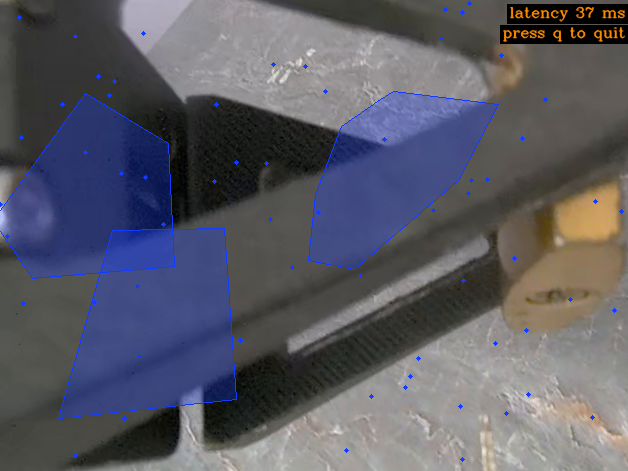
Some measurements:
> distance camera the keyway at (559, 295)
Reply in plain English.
Maybe 0.085 m.
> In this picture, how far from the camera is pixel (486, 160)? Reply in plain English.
Roughly 0.065 m from the viewpoint.
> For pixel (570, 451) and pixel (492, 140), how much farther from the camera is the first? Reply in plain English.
My estimate is 0.146 m.
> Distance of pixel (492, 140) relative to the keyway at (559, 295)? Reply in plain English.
They're about 0.030 m apart.
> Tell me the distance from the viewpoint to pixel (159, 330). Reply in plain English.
Somewhere near 0.061 m.
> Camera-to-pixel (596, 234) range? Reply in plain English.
It's 0.067 m away.
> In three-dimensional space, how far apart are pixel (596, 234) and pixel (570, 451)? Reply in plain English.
Straight line: 0.172 m.
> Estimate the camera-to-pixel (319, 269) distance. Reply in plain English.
Estimated at 0.064 m.
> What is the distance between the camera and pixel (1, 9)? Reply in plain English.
The depth is 0.068 m.
